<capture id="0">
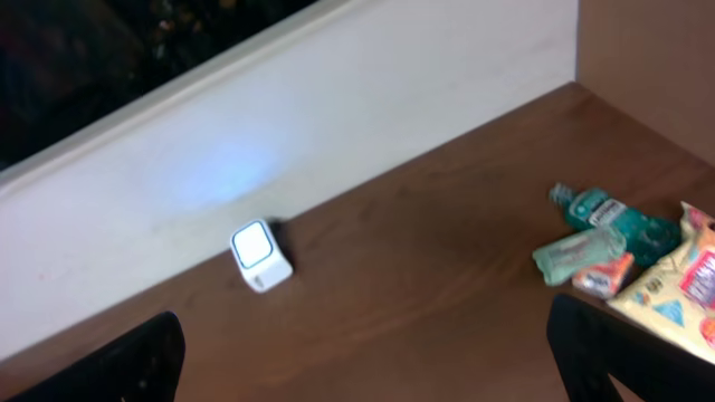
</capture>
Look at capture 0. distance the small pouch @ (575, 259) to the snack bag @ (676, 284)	11.3 cm.
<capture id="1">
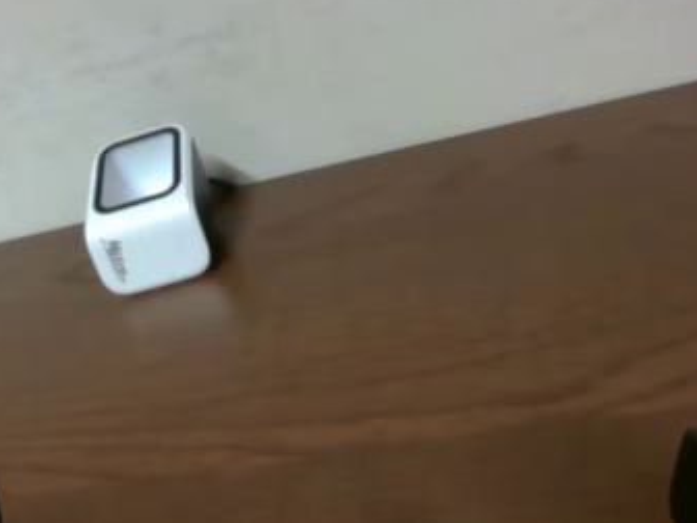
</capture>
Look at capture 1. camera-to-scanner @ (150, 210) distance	47.3 cm.
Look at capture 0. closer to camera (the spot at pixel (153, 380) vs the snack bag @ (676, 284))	The spot at pixel (153, 380).
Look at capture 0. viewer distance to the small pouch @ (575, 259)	52.3 cm.
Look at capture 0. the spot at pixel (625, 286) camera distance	51.4 cm.
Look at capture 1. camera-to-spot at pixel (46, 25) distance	55.4 cm.
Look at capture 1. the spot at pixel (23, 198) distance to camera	64.7 cm.
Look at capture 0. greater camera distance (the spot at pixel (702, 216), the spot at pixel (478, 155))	The spot at pixel (478, 155).
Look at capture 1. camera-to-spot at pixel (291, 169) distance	61.5 cm.
